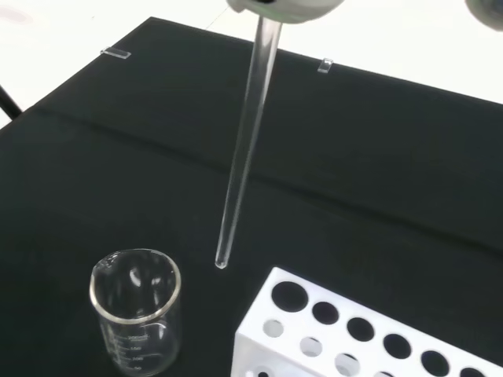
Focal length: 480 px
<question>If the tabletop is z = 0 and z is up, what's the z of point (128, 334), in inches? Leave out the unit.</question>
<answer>2.9</answer>
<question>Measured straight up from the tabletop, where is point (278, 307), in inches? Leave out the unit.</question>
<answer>3.3</answer>
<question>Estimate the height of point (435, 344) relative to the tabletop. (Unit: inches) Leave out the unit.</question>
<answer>3.1</answer>
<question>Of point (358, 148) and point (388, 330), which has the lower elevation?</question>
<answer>point (358, 148)</answer>
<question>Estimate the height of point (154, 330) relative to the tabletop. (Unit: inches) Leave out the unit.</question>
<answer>2.8</answer>
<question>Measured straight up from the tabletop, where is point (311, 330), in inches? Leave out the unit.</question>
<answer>3.3</answer>
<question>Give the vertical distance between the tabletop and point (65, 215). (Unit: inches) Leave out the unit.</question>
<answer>0.0</answer>
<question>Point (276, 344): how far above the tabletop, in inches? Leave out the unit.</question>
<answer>3.4</answer>
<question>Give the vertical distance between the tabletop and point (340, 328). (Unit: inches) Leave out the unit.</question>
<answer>3.2</answer>
